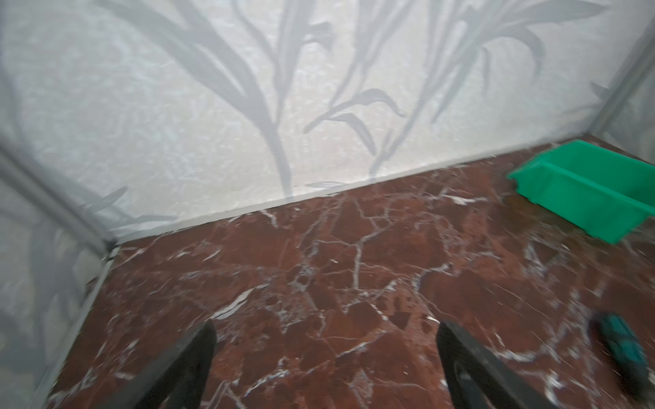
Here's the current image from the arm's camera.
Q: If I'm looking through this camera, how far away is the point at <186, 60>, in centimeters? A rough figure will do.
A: 34 cm.
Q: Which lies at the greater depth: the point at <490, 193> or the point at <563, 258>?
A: The point at <490, 193>.
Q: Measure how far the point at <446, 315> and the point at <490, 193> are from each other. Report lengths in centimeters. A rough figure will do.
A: 28 cm.
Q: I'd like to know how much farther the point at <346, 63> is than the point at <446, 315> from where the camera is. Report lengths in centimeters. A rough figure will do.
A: 7 cm.
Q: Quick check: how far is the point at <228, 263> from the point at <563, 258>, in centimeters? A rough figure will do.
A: 55 cm.
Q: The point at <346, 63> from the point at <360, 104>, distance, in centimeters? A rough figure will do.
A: 8 cm.
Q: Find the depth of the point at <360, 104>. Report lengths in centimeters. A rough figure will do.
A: 44 cm.
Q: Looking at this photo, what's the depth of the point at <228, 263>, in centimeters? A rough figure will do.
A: 40 cm.
